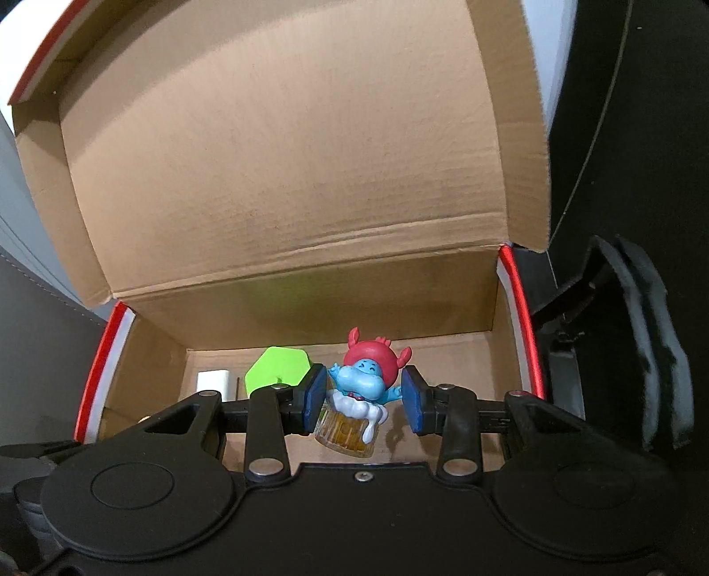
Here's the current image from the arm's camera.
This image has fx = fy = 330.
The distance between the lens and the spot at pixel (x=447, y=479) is 5 centimeters.
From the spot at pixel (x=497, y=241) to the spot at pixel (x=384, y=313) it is 9 centimeters.
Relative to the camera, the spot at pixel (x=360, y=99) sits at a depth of 13 centimeters.
